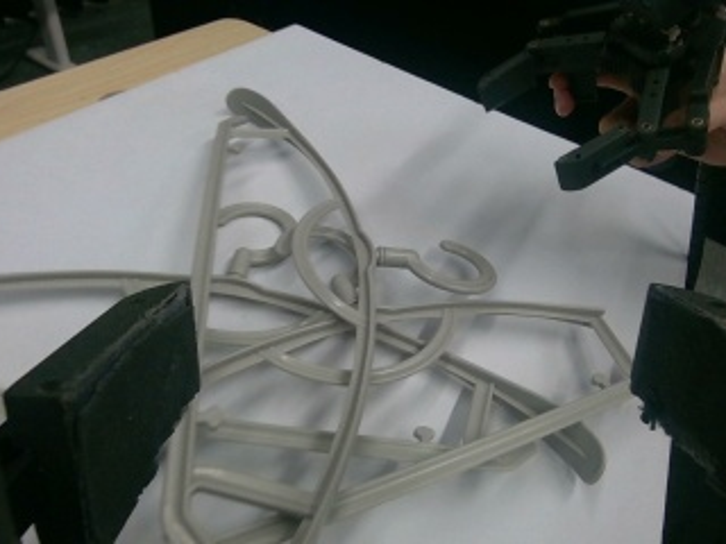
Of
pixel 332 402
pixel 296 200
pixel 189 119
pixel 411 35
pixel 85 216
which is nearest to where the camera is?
pixel 332 402

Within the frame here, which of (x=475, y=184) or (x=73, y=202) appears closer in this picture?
(x=73, y=202)

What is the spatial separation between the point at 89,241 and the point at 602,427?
343mm

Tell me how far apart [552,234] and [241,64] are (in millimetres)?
363

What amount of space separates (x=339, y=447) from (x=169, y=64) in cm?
47.0

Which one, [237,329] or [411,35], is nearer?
[237,329]

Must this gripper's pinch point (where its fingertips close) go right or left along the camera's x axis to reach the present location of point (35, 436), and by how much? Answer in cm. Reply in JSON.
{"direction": "left", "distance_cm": 5.1}

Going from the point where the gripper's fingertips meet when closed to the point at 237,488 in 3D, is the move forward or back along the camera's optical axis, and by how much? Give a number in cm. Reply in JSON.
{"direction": "forward", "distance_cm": 10.4}

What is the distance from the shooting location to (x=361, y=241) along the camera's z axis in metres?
0.333

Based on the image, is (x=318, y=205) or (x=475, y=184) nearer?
(x=318, y=205)

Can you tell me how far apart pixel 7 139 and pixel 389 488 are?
14.93 inches

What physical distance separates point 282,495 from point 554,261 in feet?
0.912

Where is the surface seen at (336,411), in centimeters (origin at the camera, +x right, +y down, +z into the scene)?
(-1.4, 7.6, 27.0)

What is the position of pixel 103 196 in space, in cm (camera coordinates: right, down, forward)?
(-18.5, -5.4, 35.3)

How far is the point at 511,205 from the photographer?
434 millimetres

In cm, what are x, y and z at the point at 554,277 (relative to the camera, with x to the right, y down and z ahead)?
(14.8, 0.4, 37.8)

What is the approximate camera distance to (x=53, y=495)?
0.201 feet

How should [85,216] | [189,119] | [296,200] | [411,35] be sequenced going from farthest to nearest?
[411,35]
[189,119]
[296,200]
[85,216]

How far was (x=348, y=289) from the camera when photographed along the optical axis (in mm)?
310

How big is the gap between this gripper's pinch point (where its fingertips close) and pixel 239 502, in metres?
0.156

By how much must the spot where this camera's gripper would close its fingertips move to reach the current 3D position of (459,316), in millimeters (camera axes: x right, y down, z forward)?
(50, 21, 201)

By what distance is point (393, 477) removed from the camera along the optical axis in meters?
0.227

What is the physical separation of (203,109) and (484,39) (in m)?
0.528

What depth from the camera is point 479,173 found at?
18.09 inches

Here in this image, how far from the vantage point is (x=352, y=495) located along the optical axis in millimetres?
222

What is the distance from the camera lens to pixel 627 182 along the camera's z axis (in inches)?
19.51

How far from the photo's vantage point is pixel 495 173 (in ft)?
1.523
